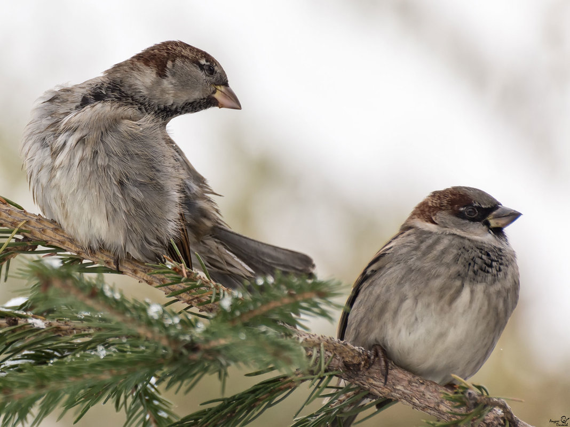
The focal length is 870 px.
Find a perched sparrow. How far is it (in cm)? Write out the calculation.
Position in the image: (140, 164)
Endpoints: (66, 87), (249, 278)
Span in pixels = sqrt((249 - 66)^2 + (278 - 87)^2) = 265 px
True span: about 8.8 cm
Depth = focal length * true span / span in pixels = 870 * 8.8 / 265 = 28.9 cm
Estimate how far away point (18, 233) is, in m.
0.258
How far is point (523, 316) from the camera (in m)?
0.413
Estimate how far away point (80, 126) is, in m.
0.280
